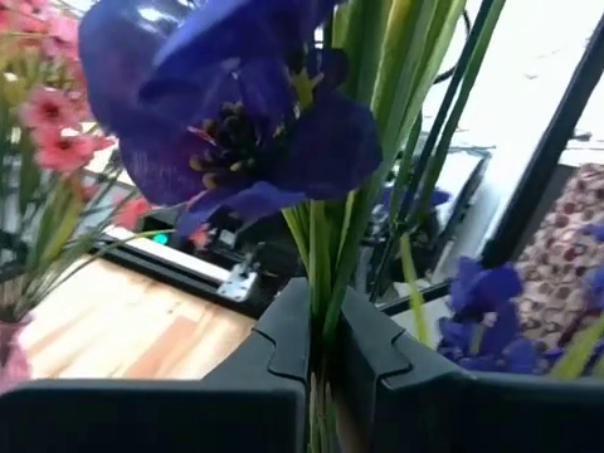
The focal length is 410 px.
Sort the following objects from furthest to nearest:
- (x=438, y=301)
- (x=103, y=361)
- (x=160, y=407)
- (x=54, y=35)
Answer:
1. (x=438, y=301)
2. (x=103, y=361)
3. (x=54, y=35)
4. (x=160, y=407)

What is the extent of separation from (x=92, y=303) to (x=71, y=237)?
324 mm

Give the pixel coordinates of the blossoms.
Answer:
(234, 120)

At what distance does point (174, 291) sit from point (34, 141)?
1.723 ft

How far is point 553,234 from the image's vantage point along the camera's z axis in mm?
3252

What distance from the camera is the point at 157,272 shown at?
787mm

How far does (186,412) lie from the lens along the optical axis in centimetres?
3.4

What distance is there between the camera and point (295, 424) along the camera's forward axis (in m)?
0.036

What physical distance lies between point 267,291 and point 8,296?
0.512 meters

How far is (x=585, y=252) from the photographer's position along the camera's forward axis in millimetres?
2812

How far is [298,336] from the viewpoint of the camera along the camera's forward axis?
0.239 feet

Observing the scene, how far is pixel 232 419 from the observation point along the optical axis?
1.35 inches

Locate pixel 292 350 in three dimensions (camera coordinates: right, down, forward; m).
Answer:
(-0.002, 0.021, 0.067)

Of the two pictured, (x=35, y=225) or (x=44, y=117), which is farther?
(x=35, y=225)

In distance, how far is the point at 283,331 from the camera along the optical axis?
0.074 metres

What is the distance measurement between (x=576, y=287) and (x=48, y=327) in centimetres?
312.3

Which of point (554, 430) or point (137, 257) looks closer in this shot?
point (554, 430)

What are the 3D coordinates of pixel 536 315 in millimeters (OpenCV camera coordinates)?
(1724, 655, 3070)
